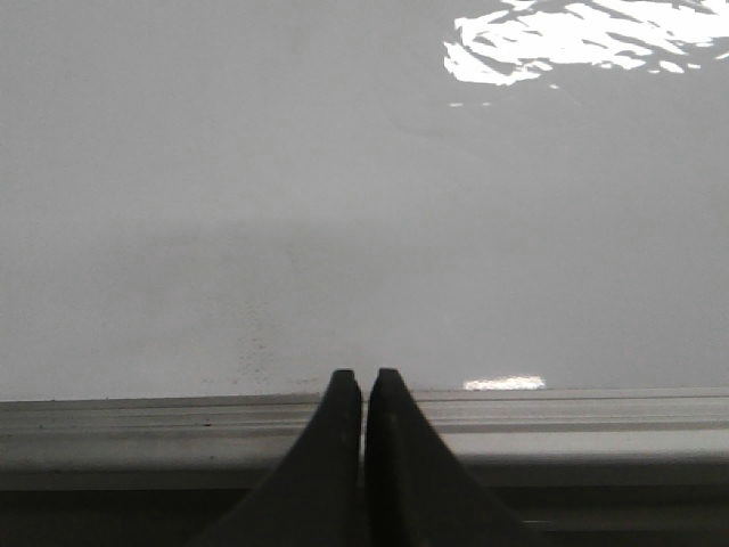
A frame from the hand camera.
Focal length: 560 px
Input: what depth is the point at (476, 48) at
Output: 19.3 cm
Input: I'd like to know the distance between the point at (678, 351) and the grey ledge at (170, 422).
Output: 15.6 cm
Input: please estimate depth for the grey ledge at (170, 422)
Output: 17.4 cm
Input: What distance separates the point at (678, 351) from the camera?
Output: 16.9 cm
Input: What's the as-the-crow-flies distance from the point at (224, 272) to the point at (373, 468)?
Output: 10.8 cm
